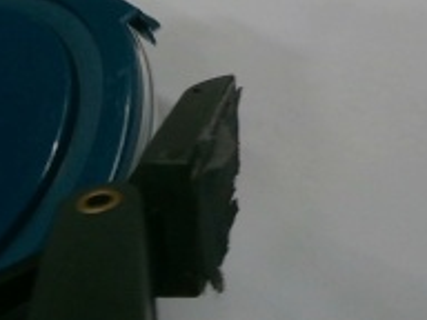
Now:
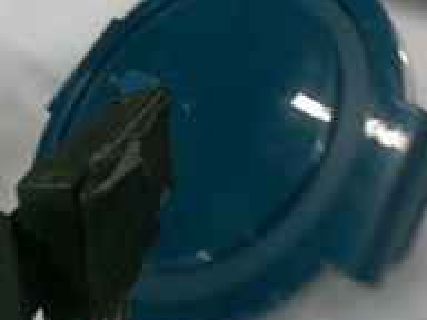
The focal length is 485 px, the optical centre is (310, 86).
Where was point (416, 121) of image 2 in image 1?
moved
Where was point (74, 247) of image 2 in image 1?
on the gripper
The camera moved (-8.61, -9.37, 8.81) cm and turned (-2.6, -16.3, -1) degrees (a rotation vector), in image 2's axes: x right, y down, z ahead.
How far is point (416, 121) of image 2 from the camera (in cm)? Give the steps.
In image 1: it moved, so can't triangulate
Depth ≈ 13.4 cm
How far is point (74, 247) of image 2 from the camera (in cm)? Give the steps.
In image 1: it moves with the camera, so can't triangulate
Depth ≈ 6.6 cm
